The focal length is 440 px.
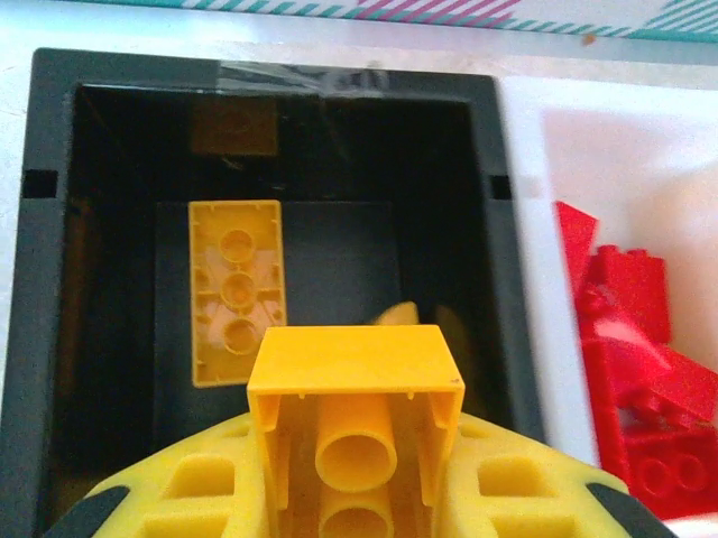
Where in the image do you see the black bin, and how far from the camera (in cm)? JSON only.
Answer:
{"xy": [44, 280], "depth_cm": 9.4}

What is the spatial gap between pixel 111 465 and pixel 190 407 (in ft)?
0.139

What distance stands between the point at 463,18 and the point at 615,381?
198 millimetres

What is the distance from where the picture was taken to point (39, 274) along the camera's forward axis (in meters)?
0.094

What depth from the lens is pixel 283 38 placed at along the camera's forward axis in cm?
21.7

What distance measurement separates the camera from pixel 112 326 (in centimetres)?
12.3

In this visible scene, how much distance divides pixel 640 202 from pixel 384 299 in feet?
0.448

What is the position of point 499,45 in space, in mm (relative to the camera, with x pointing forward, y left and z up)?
(241, -81, 124)

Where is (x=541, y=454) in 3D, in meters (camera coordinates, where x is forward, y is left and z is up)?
(0.069, -0.030, -0.029)

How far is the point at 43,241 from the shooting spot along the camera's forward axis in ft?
0.312

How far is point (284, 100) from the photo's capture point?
117mm

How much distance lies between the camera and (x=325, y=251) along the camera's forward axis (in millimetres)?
181

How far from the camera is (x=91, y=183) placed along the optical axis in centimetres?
11.2

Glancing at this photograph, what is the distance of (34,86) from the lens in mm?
101

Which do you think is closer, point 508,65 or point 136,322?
point 136,322

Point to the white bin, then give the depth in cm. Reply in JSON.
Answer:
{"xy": [539, 224], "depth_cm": 11.9}

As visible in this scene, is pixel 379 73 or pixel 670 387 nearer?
pixel 379 73

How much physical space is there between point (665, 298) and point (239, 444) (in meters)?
0.204

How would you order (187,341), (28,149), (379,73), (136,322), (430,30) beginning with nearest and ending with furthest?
(28,149) < (379,73) < (136,322) < (187,341) < (430,30)

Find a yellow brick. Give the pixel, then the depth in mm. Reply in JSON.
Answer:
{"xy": [357, 388], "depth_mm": 63}
